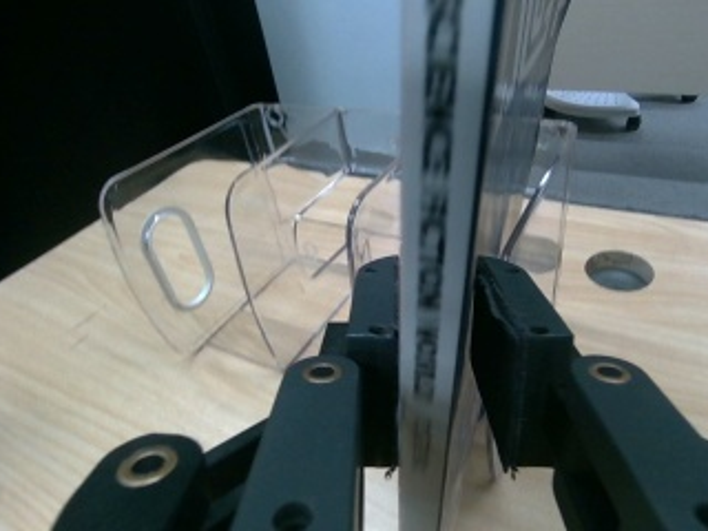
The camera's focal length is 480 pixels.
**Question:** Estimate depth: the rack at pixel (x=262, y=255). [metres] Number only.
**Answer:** 0.312

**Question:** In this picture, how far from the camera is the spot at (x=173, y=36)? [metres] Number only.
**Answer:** 1.516

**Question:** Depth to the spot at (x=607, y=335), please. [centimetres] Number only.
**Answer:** 31.0

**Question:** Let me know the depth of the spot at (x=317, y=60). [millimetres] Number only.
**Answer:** 1694

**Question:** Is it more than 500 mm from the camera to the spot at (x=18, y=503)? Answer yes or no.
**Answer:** No.

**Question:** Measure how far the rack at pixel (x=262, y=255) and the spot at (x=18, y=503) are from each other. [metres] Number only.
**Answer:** 0.211

